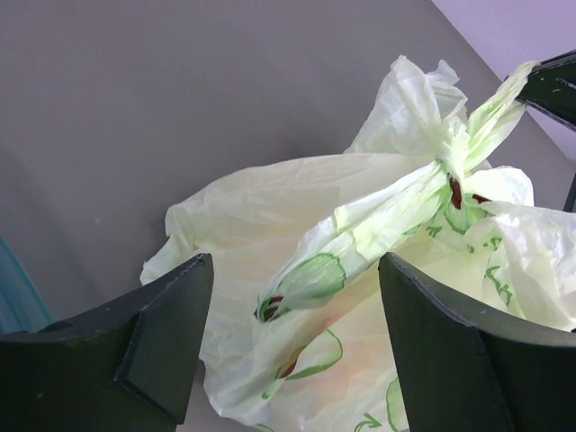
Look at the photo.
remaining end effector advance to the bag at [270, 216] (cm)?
6.7 cm
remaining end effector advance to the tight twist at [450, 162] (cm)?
5.8 cm
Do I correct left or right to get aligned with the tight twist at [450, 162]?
Right
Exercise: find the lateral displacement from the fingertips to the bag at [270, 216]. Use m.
Left by 0.016 m
